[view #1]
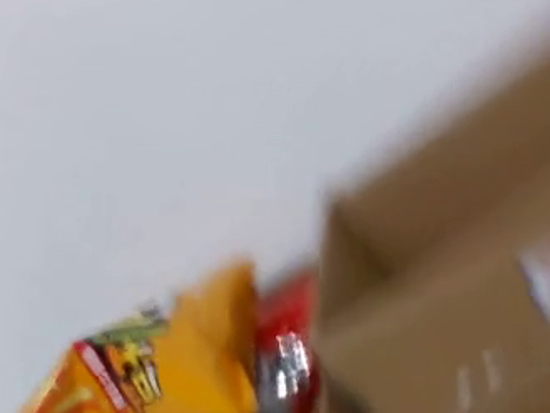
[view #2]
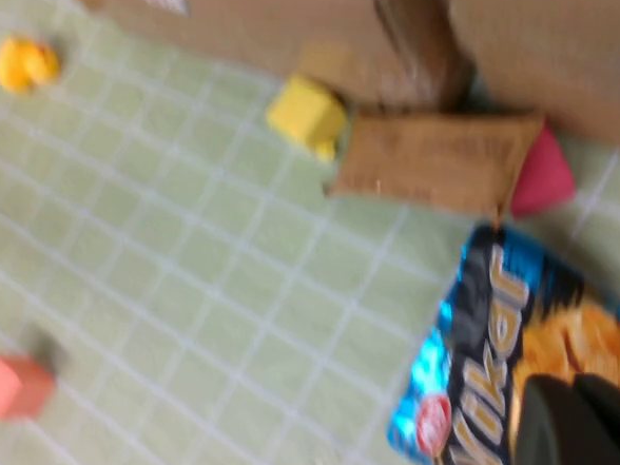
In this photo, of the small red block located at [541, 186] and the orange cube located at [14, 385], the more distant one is the orange cube.
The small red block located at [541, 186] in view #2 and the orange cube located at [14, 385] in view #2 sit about 393 millimetres from each other.
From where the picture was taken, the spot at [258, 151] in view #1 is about 704 millimetres away.
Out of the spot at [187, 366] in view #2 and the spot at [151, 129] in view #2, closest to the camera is the spot at [187, 366] in view #2.
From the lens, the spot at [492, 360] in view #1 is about 525 millimetres away.
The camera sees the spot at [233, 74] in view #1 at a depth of 677 millimetres.
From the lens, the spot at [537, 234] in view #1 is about 488 millimetres away.
